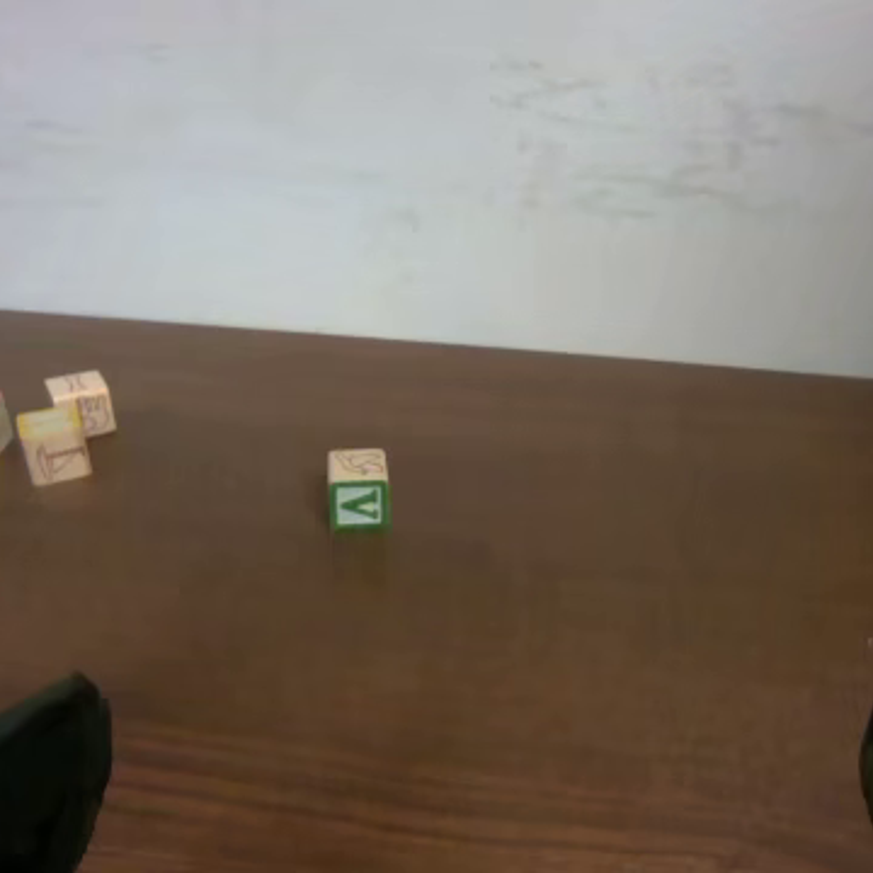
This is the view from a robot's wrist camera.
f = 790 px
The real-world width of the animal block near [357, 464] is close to 2.9 cm.
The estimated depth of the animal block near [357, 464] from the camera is 40.5 cm.
